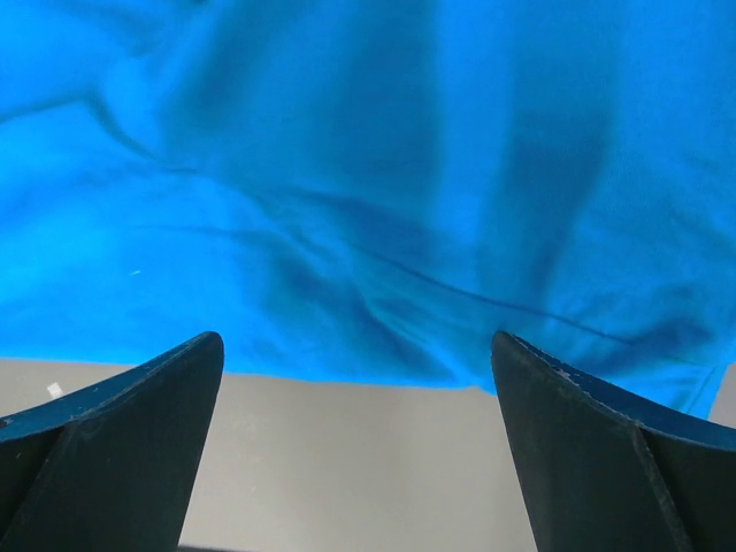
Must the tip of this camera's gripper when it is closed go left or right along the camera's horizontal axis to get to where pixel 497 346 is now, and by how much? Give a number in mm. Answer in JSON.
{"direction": "right", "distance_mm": 46}

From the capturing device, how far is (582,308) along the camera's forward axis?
15.4 cm

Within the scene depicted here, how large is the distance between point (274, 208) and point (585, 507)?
0.12m

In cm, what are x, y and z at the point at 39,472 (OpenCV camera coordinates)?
(-4.7, 2.8, 6.4)

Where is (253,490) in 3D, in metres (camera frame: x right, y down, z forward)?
(-0.061, 0.112, 0.237)

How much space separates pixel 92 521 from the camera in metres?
0.08

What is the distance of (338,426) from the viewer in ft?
0.68

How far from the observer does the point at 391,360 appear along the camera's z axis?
180 millimetres

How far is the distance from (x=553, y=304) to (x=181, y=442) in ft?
0.41

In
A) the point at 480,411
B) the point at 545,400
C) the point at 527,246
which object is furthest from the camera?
the point at 480,411

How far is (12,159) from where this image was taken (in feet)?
0.53

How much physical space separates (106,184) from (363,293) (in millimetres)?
101

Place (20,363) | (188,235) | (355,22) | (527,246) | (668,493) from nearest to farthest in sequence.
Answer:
1. (668,493)
2. (355,22)
3. (527,246)
4. (188,235)
5. (20,363)

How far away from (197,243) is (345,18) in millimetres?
94

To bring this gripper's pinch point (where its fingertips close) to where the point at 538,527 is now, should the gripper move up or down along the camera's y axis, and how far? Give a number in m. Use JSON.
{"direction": "down", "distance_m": 0.042}

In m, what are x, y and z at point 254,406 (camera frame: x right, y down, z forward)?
(-0.053, 0.059, 0.209)

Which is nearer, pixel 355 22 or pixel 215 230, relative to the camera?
pixel 355 22

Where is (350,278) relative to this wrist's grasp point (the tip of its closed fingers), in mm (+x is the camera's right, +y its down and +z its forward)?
(-3, -21, 16)

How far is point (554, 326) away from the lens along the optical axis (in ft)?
0.52

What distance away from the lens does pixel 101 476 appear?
0.261 ft

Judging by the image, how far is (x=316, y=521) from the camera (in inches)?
9.55

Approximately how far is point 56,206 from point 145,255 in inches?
1.40

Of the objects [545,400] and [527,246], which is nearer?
[545,400]

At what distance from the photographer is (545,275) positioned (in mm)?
151

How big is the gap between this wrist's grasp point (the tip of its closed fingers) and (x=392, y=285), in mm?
25

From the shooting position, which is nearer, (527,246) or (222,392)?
(527,246)

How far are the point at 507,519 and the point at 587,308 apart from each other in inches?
5.04
